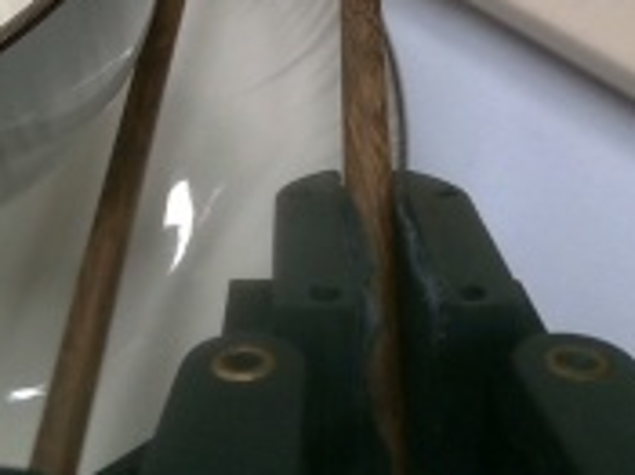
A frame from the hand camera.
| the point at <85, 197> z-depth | 15.6 cm |
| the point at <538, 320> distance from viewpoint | 8.0 cm |
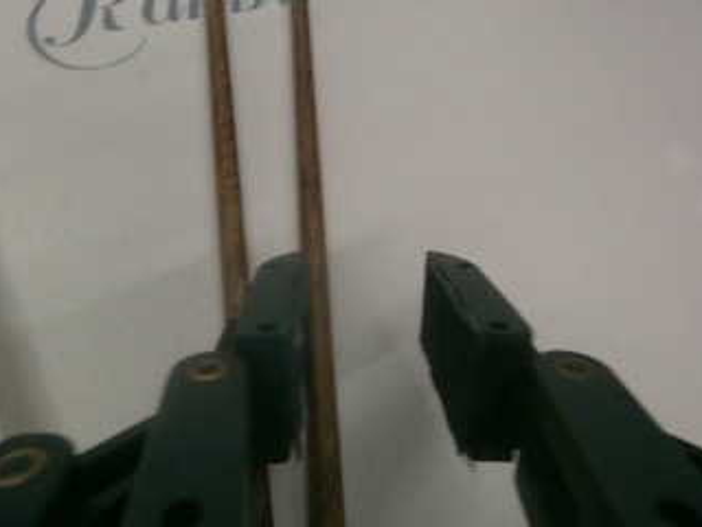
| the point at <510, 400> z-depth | 7.5 cm |
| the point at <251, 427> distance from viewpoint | 6.2 cm |
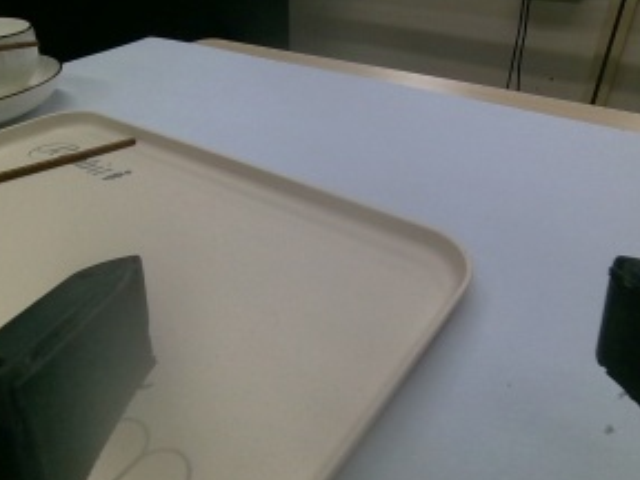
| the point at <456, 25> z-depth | 158.8 cm |
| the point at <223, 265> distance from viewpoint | 25.2 cm |
